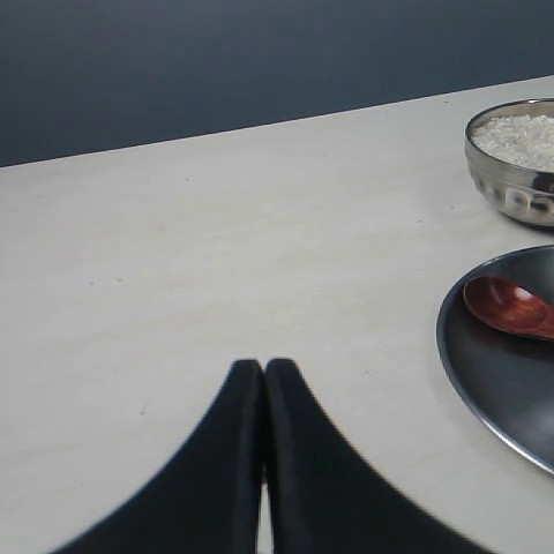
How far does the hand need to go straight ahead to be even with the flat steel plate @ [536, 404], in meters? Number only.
0.162

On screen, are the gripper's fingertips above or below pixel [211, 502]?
above

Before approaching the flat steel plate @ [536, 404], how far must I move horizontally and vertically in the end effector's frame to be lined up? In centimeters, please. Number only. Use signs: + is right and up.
15.0, -11.5

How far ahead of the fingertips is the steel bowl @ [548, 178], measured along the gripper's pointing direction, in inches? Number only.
11.3

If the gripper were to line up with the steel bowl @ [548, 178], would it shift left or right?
right

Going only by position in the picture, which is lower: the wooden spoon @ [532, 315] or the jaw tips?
the jaw tips

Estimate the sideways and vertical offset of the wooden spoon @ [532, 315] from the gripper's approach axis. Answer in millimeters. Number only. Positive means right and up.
170, -91

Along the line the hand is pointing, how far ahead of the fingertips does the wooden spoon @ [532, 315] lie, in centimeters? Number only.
22.0

